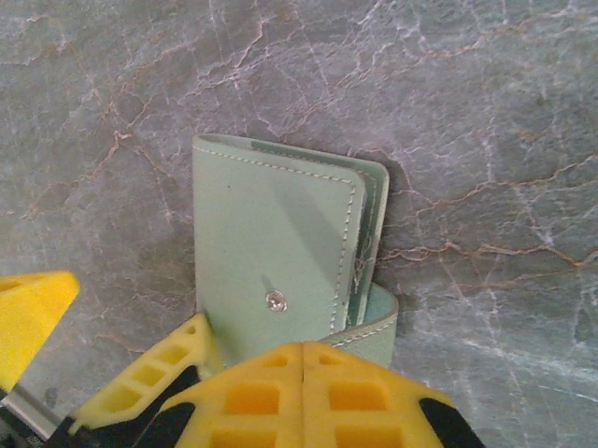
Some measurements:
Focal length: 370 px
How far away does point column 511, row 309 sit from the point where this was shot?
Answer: 10.8 cm
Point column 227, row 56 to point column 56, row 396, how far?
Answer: 32.5 cm
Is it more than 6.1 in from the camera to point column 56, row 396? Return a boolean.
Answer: True
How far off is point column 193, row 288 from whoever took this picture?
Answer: 18.4 cm
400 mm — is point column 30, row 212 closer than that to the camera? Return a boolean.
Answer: True
